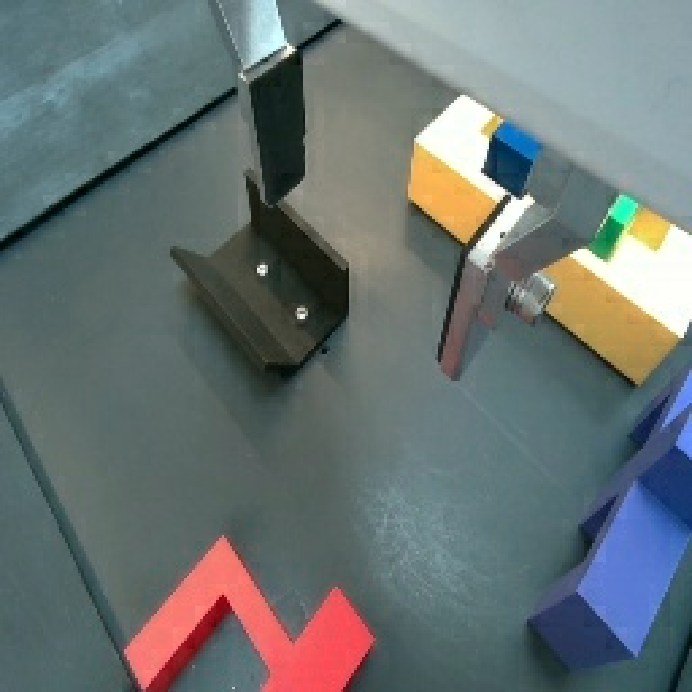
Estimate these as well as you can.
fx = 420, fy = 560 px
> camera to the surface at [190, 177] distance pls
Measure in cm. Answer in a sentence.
The surface at [190, 177] appears at a camera distance of 43.0 cm.
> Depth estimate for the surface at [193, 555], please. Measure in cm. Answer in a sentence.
In camera coordinates, the surface at [193, 555] has a depth of 27.5 cm.
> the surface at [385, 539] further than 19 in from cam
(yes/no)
no
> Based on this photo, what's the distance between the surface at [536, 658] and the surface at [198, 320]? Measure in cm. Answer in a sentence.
Between the surface at [536, 658] and the surface at [198, 320], the distance is 30.1 cm.
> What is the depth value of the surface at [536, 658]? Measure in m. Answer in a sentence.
Relative to the camera, the surface at [536, 658] sits at a depth of 0.250 m.
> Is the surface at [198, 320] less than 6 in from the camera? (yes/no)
no
